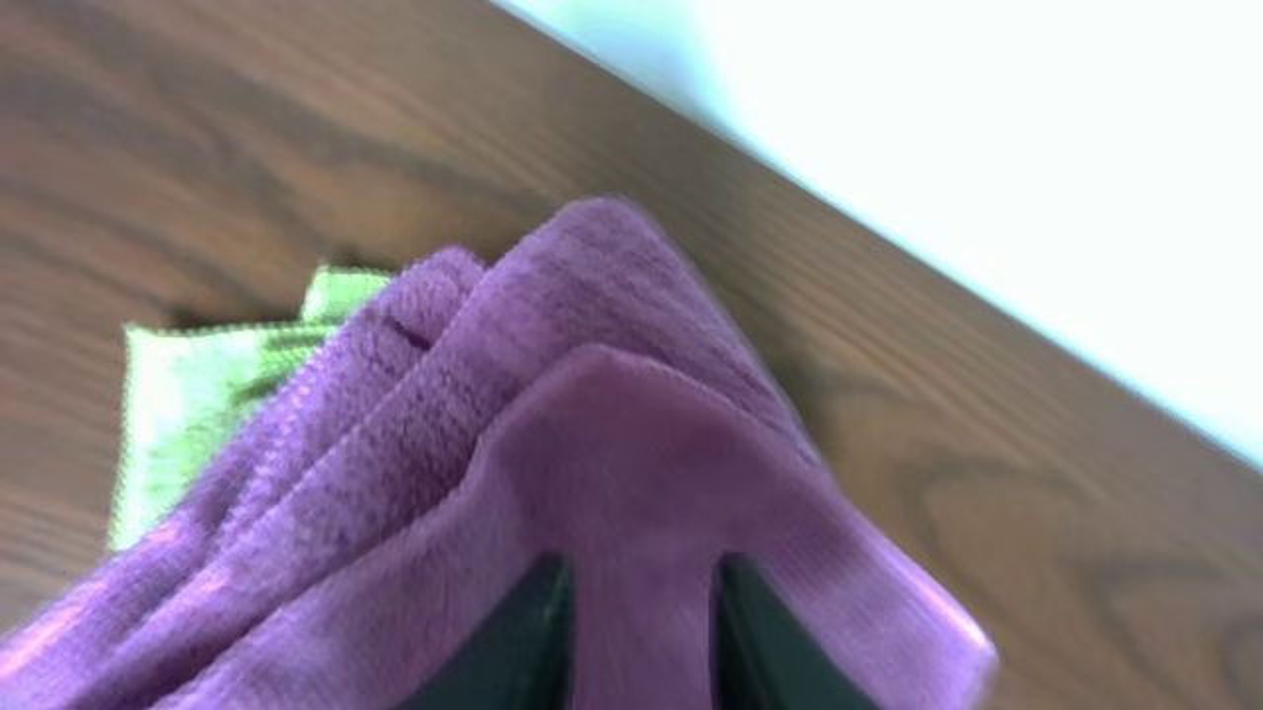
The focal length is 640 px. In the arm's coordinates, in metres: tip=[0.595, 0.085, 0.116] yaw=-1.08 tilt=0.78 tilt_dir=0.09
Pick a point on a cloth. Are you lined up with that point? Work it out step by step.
Cloth: at (204, 373)
Where the gripper would land if lowered vertically: (496, 546)
Error right in the picture ≈ -0.083 m
Error up in the picture ≈ 0.044 m
Picture right, in the arm's axes = (cos(yaw), sin(yaw)) = (cos(-1.08), sin(-1.08)) = (0.471, -0.882)
Picture up, in the arm's axes = (-sin(yaw), cos(yaw)) = (0.882, 0.471)
Move = error right · picture right + error up · picture up = -0.083 · (0.471, -0.882) + 0.044 · (0.882, 0.471) = (0.000, 0.094) m
Goal = tip + move = (0.595, 0.085) + (0.000, 0.094) = (0.595, 0.179) m
Length of the move = √(0.000² + 0.094²) = 0.094 m
Lined up (within 0.02 m)? 0.094 ≥ 0.02, so no
